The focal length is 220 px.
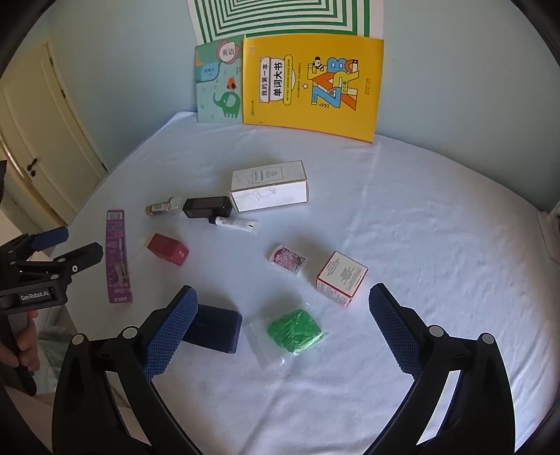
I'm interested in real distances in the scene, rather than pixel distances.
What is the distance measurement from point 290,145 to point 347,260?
29.6 cm

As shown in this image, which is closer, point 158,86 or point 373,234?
point 373,234

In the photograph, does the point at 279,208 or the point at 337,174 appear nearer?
the point at 279,208

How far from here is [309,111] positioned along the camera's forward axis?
1.407 feet

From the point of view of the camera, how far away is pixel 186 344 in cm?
21.9

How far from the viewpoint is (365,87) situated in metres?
0.344

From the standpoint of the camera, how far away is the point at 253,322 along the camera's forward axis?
23.3cm

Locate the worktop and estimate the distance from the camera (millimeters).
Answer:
[420, 217], 292 millimeters

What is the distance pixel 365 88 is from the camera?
345 mm

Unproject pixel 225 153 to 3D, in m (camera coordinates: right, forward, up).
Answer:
(-0.125, 0.437, 0.164)

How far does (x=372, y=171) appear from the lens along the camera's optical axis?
36.1 cm

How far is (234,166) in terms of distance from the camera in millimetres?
405

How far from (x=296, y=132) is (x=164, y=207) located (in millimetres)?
324

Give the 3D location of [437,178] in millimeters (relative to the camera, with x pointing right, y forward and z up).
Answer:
(308, 340, 100)

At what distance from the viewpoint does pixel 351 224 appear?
0.979 ft

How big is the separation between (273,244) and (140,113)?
99.7cm

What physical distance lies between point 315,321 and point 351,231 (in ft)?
0.441

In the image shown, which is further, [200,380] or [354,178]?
[354,178]
